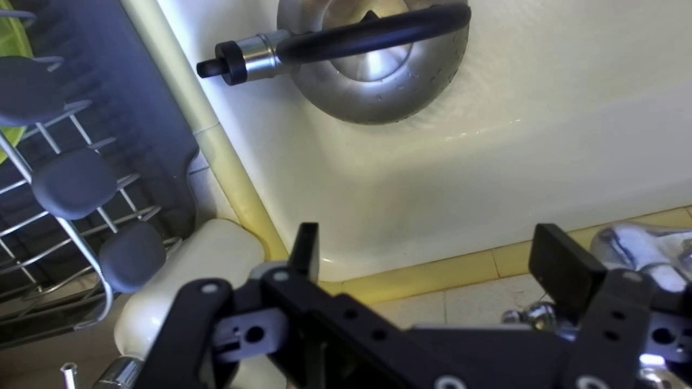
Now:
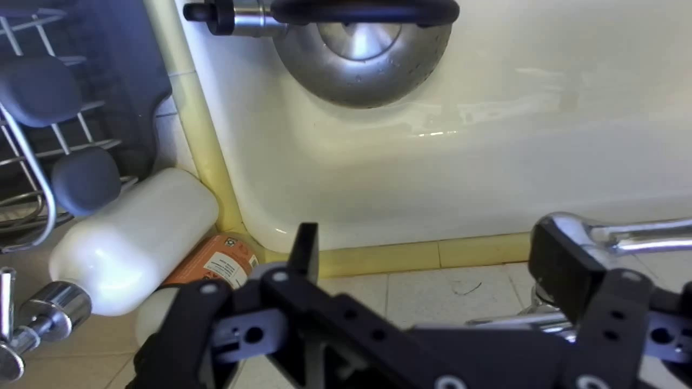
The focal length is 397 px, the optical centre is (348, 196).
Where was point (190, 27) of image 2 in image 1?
[208, 84]
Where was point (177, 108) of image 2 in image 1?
[208, 162]
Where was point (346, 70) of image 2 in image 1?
[365, 92]
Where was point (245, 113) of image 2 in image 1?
[275, 151]
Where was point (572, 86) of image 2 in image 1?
[619, 52]
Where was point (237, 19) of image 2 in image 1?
[248, 66]
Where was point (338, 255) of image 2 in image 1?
[389, 277]
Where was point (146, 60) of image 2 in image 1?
[171, 125]
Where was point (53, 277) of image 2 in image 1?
[120, 351]
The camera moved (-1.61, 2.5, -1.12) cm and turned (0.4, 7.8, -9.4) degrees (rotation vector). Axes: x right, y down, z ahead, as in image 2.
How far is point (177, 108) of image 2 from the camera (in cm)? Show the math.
Match in image 1: (208, 162)
Lens distortion: small
With the camera's turn undone = (208, 162) rotated by (-0.4, -7.8, 9.4) degrees = (152, 135)
Shift in y = 135 − 108 = 27 px
Pixels from centre = 135 − 196 = -61 px
Depth = (focal length × move down − pixels from centre × move ahead) ÷ shift = (397 × 2.5 − (-61) × (-1.12)) ÷ 27 = (992.5 − 68.32) ÷ 27 = 924.18 ÷ 27 = 34.2 cm
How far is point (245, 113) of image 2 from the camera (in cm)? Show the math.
Match in image 1: (275, 151)
Lens distortion: small
With the camera's turn undone = (275, 151) rotated by (-0.4, -7.8, 9.4) degrees = (226, 136)
Shift in y = 136 − 113 = 23 px
Pixels from centre = 136 − 196 = -60 px
Depth = (focal length × move down − pixels from centre × move ahead) ÷ shift = (397 × 2.5 − (-60) × (-1.12)) ÷ 23 = (992.5 − 67.2) ÷ 23 = 925.3 ÷ 23 = 40.2 cm
